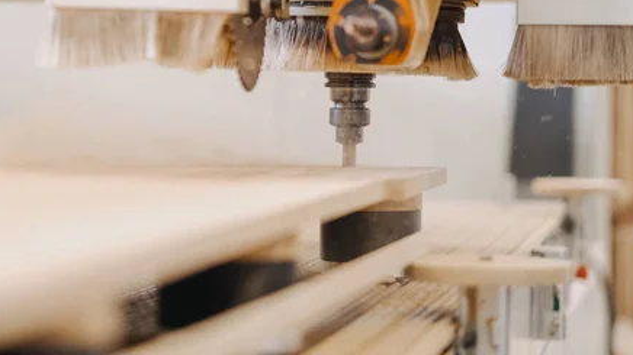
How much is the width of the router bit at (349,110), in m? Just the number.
0.047
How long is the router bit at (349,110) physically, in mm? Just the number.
110
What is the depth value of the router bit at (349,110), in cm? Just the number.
214.4
